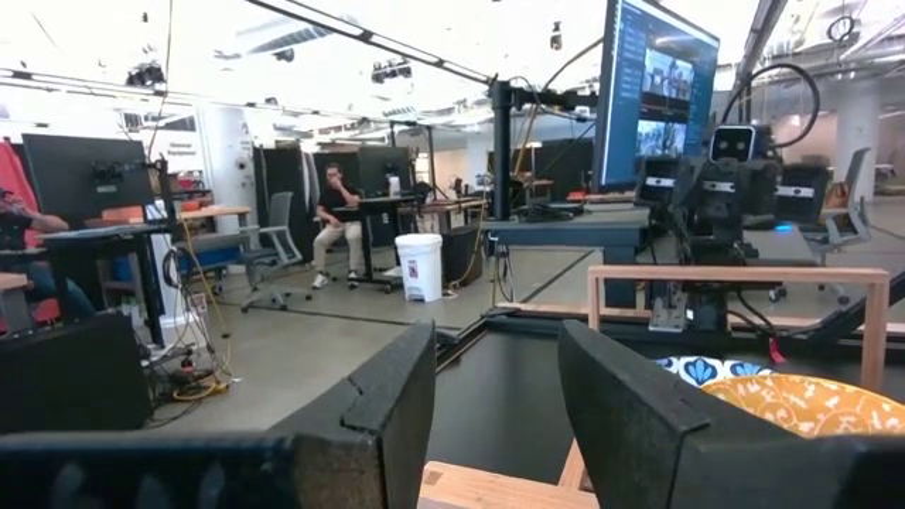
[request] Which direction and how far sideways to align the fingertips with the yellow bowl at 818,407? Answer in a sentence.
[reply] It comes to 7.6 inches to the right.
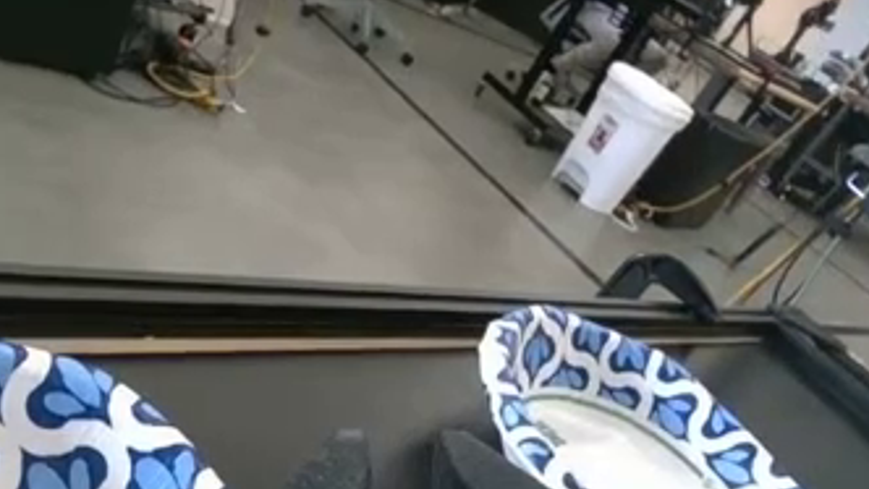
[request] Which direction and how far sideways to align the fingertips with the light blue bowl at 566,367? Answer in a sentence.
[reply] It comes to 4.4 inches to the right.
